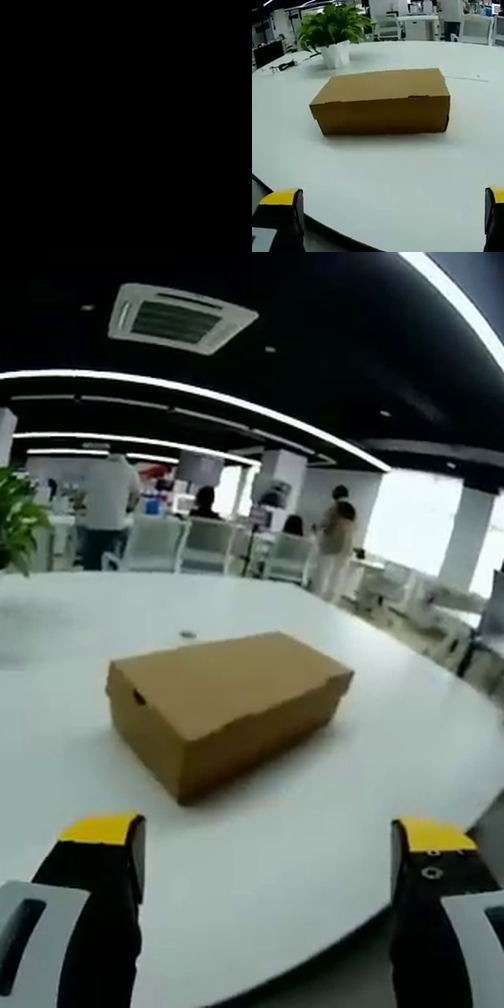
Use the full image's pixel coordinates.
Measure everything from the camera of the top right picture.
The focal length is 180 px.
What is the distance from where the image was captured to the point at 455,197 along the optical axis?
0.800ft

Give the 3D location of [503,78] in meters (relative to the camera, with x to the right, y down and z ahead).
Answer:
(0.463, -0.169, 0.514)

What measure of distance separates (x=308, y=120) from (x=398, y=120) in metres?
0.281

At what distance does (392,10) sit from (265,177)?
5.717 m

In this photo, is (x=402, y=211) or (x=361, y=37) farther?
(x=361, y=37)

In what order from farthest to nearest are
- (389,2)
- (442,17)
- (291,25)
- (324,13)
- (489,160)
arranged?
(291,25) → (389,2) → (442,17) → (324,13) → (489,160)

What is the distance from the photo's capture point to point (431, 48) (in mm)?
886

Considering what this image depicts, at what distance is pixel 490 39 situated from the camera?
5.527ft

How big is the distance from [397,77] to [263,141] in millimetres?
423

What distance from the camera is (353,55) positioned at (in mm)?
992

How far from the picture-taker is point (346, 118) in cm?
38.2

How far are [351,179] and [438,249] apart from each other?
0.633ft

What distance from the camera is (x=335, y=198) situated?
281 mm

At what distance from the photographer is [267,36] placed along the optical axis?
5.285 metres

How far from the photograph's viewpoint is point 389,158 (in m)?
0.337

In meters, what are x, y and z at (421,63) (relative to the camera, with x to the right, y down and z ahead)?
(0.188, -0.269, 0.713)

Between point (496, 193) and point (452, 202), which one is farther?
point (452, 202)
